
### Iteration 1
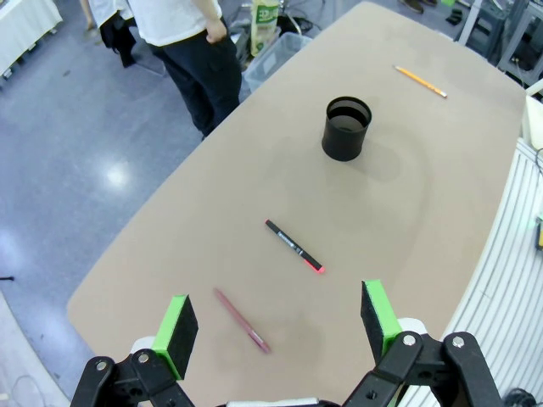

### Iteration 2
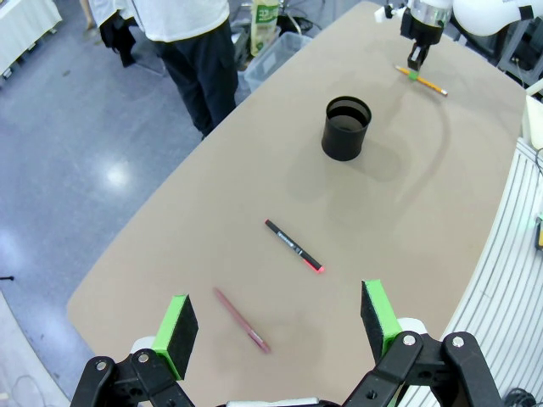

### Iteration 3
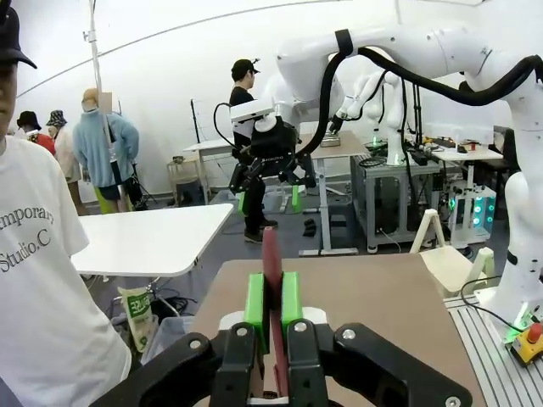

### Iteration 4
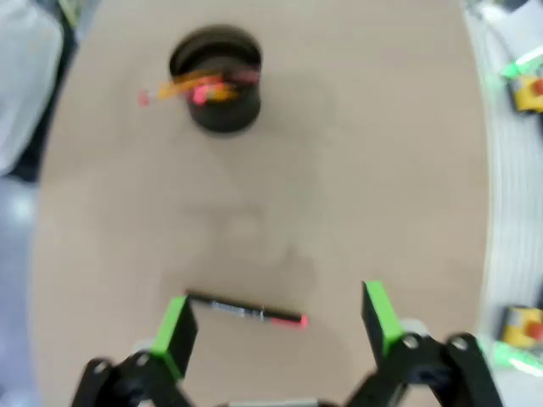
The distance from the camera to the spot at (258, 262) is 32.4 cm.
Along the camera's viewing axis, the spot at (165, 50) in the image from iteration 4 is 33.6 cm out.
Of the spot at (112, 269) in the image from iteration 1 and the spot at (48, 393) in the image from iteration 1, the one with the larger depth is the spot at (48, 393) in the image from iteration 1.
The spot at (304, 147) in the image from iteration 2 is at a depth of 61.2 cm.
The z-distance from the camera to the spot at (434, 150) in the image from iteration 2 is 59.5 cm.
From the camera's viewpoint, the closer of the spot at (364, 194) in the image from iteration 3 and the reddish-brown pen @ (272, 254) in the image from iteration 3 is the reddish-brown pen @ (272, 254) in the image from iteration 3.
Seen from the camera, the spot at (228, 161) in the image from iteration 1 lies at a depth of 61.1 cm.
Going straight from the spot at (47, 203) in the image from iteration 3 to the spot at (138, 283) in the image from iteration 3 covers 233.7 cm.
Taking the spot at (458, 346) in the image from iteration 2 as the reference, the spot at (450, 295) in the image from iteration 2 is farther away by 39.5 cm.
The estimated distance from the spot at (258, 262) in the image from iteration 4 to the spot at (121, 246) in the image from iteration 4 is 15.5 cm.
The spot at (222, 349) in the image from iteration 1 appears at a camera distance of 47.7 cm.
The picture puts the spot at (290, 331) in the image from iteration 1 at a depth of 48.3 cm.
